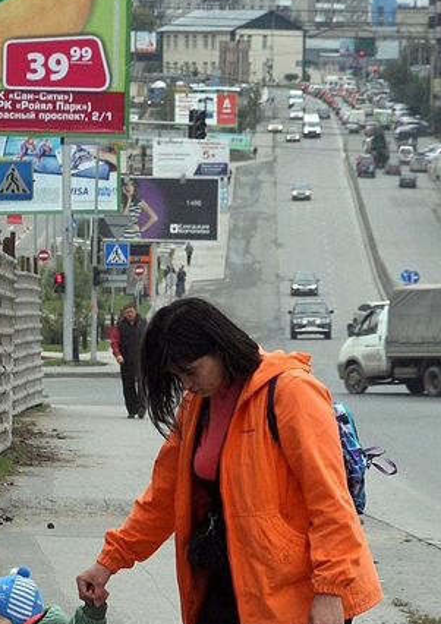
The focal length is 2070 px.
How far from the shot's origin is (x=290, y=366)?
206 inches

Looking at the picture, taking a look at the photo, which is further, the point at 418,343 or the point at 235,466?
the point at 418,343

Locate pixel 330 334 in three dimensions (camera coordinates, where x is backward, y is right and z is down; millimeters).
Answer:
(-77200, 4081, 847)

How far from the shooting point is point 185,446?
5.32 meters

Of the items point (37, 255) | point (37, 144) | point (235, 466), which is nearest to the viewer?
point (235, 466)

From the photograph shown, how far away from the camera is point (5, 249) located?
27.4 meters

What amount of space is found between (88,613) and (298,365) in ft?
2.69

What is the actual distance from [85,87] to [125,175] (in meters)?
54.8

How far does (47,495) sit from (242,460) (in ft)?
38.8

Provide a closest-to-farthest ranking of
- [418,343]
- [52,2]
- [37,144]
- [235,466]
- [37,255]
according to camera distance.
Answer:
[235,466]
[52,2]
[418,343]
[37,144]
[37,255]

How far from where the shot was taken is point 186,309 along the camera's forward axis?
17.1 feet

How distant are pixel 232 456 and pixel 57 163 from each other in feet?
169

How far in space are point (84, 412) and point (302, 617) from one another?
26792mm

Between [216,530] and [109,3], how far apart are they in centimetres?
2040

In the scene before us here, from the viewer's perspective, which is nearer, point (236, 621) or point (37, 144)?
point (236, 621)

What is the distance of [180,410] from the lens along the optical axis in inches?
213

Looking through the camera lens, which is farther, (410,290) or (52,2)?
(410,290)

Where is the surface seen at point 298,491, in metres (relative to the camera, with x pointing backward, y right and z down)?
(-5.15, 0.19, 0.45)

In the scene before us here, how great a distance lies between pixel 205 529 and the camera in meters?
5.26

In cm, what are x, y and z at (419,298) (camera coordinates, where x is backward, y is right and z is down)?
(-3915, 375, -26)

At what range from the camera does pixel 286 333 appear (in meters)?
80.1

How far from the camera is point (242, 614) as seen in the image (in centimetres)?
512

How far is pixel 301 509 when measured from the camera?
5.15 metres
